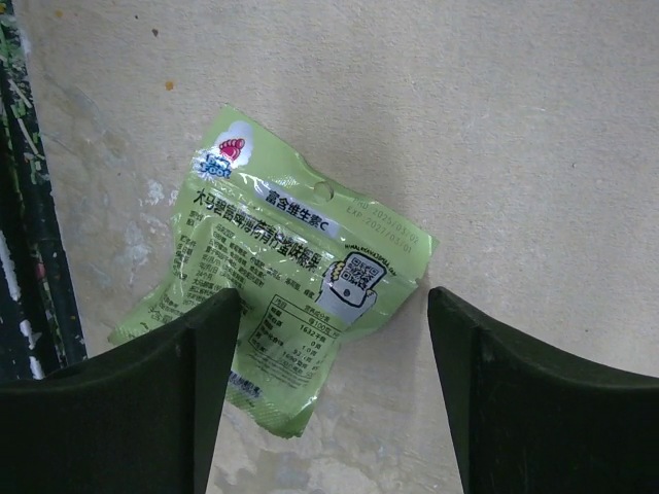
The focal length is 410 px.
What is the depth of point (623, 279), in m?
0.153
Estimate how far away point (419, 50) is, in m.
0.128
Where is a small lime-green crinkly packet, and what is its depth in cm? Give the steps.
Position in the image: (321, 261)
Opposite edges: (172, 225), (365, 334)
Size in pixels = √((365 - 172)² + (334 - 225)²) = 222 px
True size ≈ 8.0 cm
Distance from the camera = focal length × true size / size in pixels = 410 × 8.0 / 222 = 14.8 cm
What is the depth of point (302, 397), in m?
0.165
